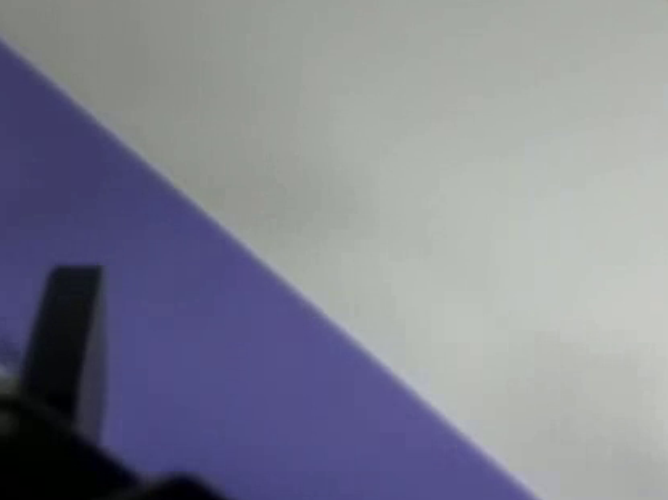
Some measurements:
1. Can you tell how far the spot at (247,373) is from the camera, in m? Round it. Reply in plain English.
0.25m from the camera.
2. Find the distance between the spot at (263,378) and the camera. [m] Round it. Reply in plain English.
Its depth is about 0.24m.
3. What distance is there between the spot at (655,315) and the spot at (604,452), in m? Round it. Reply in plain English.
0.03m or so.
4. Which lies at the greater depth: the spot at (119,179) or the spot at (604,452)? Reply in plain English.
The spot at (119,179) is deeper.
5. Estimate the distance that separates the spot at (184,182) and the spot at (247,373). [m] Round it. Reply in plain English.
Around 0.04m.
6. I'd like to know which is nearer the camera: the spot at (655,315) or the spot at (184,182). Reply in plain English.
Should be the spot at (655,315).
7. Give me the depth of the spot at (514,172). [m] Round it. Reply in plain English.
I'd say 0.23m.
